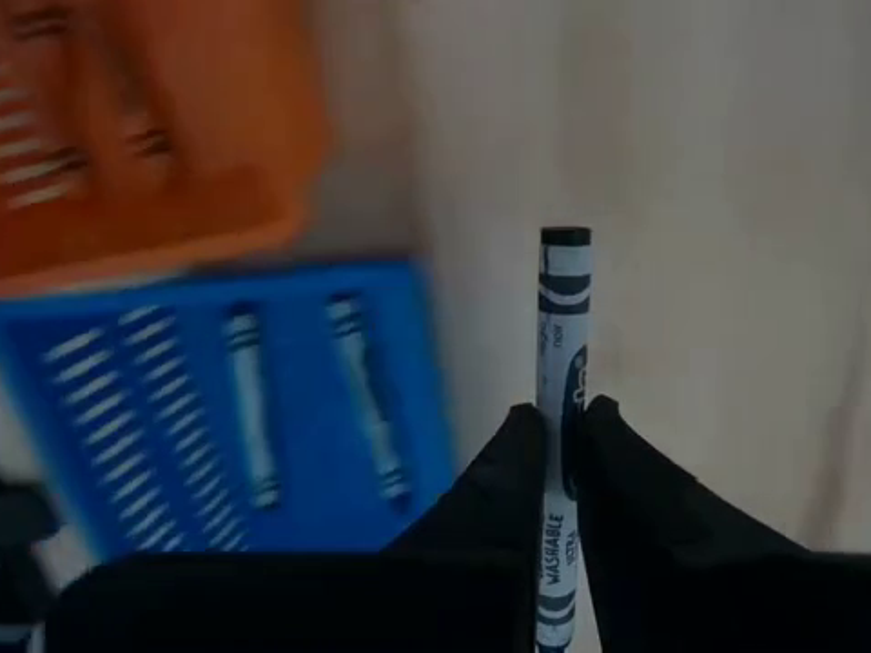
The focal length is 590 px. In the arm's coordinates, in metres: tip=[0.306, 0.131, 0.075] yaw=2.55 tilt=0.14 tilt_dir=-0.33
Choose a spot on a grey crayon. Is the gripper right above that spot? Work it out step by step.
Grey crayon: pixel (561, 345)
Going straight down, the gripper lands at: (568, 287)
Error right in the picture ≈ 0.000 m
Error up in the picture ≈ 0.019 m (measured in the arm's xy plane; from this camera angle, the point appears below the landing spot)
Picture right, in the arm's axes = (cos(yaw), sin(yaw)) = (cos(2.55), sin(2.55)) = (-0.830, 0.558)
Picture up, in the arm's axes = (-sin(yaw), cos(yaw)) = (-0.558, -0.830)
Move = error right × picture right + error up × picture up = 0.000 × (-0.830, 0.558) + 0.019 × (-0.558, -0.830) = (-0.011, -0.016) m
Goal = tip + move = (0.306, 0.131) + (-0.011, -0.016) = (0.295, 0.115) m
Distance to move = √((-0.011)² + (-0.016)²) = 0.019 m
Lined up (within 0.02 m)? 0.019 < 0.02, so yes
